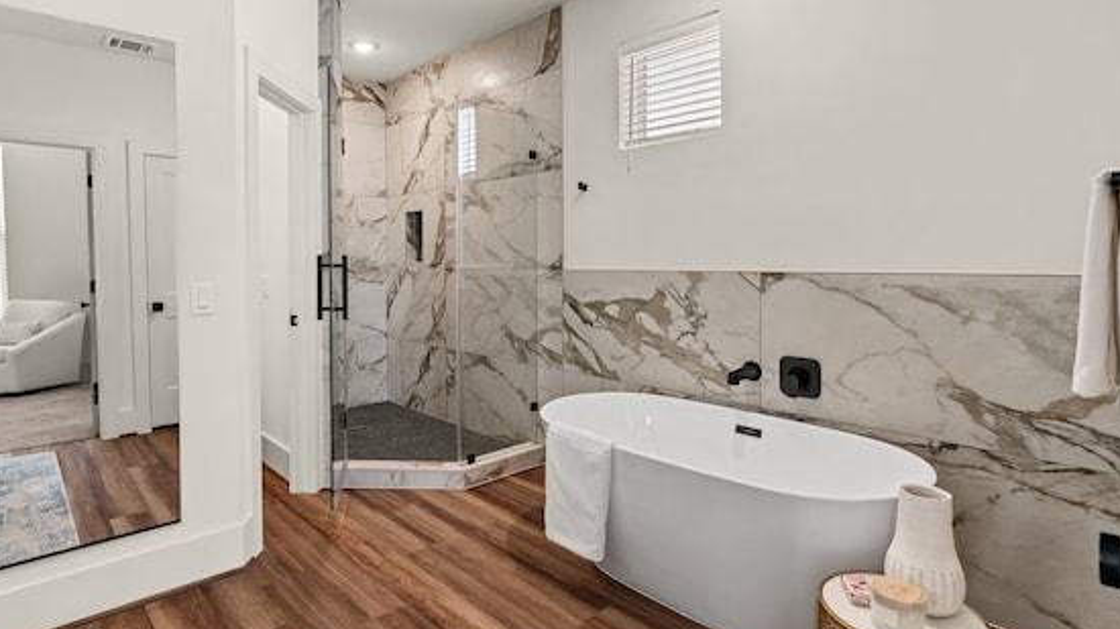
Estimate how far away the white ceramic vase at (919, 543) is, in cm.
169.6
